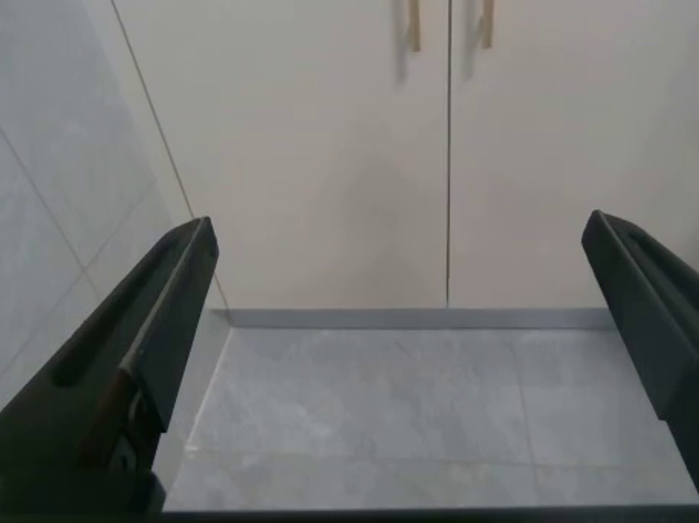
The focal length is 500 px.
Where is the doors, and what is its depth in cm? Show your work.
Location: (444, 126)
Endpoints: (165, 140), (447, 140)
Span in pixels = 447 - 165 = 282 px
Actual span ≈ 40.5 cm
Distance from the camera = focal length * actual span / span in pixels = 500 * 40.5 / 282 = 71.8 cm
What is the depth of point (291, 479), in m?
0.791
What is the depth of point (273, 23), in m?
0.608
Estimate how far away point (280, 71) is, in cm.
64.7
